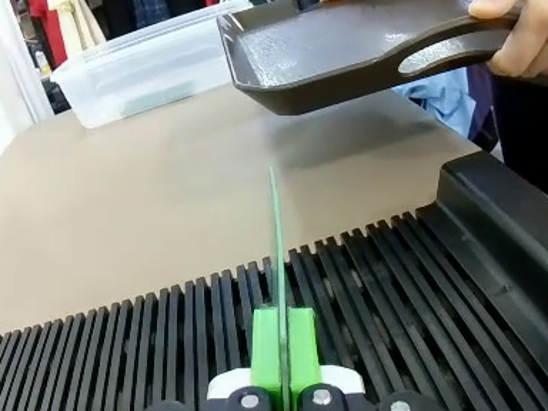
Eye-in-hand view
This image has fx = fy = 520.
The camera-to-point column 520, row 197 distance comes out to 24 cm.
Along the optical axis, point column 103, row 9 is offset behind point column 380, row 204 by 148 cm.
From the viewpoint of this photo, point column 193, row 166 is 50 cm away.
